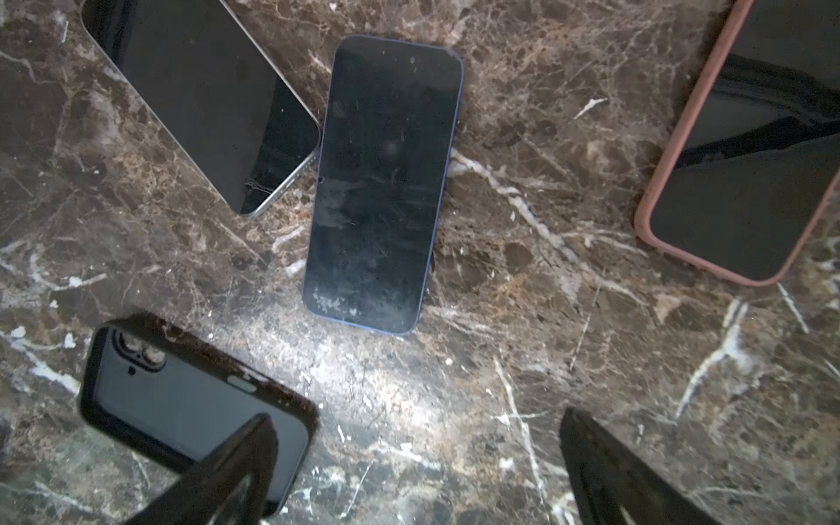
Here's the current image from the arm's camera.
1. When the dark blue phone at x=395, y=88 is moved to the bare phone at x=182, y=50, does it go right or left in the photo?
A: left
B: right
A
2. If the gripper wants to steer clear of the black phone case at x=173, y=409, which way should it move laterally?
A: right
B: left
A
3. Toward the black phone case at x=173, y=409 in the image: is the dark blue phone at x=395, y=88 moved up or down?
A: down
B: up
A
